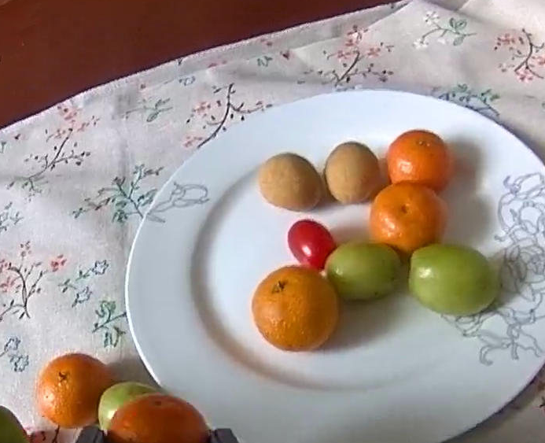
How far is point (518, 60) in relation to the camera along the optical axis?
0.336m

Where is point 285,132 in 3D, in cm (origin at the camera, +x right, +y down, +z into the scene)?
(0.8, -4.9, 31.9)

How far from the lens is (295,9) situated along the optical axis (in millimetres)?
385

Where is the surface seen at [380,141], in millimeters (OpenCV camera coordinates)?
(57, -42, 301)

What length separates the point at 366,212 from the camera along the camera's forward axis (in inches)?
10.79

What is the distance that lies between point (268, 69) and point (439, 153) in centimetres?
15.9

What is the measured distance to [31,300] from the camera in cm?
29.6

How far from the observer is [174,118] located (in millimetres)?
361

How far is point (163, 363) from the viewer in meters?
0.225

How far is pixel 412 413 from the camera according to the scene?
194 mm

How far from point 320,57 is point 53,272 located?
0.721ft

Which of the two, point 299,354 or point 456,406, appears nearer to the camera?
point 456,406

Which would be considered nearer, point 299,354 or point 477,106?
point 299,354

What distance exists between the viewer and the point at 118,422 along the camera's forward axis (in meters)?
0.133

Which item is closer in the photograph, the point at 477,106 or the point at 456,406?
the point at 456,406

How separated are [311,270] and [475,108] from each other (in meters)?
0.148

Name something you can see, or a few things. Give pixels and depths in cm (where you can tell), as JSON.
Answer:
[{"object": "orange mandarin", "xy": [158, 442], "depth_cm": 12.9}, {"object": "green fruit", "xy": [119, 401]}, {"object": "floral cloth", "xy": [5, 263], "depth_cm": 32.5}]
